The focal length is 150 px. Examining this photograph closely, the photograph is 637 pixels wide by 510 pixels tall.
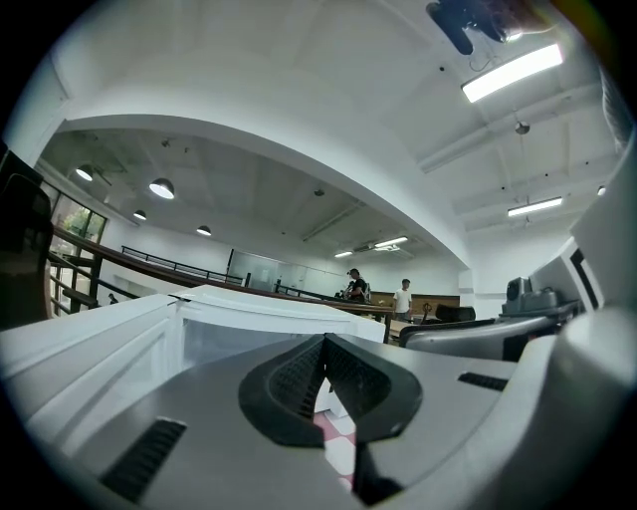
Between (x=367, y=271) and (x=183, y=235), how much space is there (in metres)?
7.033

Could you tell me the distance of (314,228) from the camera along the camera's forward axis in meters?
5.253

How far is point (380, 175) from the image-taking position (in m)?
1.605

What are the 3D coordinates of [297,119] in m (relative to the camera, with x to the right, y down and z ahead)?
(-0.245, -1.401, 1.193)

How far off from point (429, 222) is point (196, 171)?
539.5cm

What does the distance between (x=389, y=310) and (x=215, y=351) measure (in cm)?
153.6

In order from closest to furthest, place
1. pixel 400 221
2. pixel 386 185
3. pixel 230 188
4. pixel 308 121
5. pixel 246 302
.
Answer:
pixel 246 302 < pixel 308 121 < pixel 386 185 < pixel 400 221 < pixel 230 188

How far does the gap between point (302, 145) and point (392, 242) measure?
382.1 cm

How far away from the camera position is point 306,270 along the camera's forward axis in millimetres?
5801

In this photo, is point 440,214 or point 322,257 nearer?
point 440,214

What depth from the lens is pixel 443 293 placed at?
3664mm

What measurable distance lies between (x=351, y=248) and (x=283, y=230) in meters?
2.744

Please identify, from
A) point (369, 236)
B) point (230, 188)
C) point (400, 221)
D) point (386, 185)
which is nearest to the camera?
point (386, 185)

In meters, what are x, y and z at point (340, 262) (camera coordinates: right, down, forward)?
(0.798, 0.204, 6.092)

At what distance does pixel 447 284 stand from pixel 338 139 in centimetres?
465.8

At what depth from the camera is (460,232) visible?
2868 mm

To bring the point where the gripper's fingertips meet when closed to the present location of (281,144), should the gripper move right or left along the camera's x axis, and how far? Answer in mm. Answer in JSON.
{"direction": "left", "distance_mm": 345}

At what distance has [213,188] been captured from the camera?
3.709 m

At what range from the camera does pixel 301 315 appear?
11.05 inches

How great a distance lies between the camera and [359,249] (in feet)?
16.930

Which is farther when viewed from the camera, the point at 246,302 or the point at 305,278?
the point at 305,278

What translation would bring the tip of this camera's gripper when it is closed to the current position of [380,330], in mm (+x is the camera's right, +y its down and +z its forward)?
(137, 124, 223)

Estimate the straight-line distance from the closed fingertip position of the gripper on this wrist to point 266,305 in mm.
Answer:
236

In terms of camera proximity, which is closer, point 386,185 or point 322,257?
point 386,185

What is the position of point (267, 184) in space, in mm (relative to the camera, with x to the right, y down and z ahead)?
(-1375, -1853, 3489)

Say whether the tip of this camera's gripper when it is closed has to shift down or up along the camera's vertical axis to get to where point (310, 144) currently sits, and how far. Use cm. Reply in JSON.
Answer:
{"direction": "up", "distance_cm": 110.1}

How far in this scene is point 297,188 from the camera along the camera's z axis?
3489 millimetres
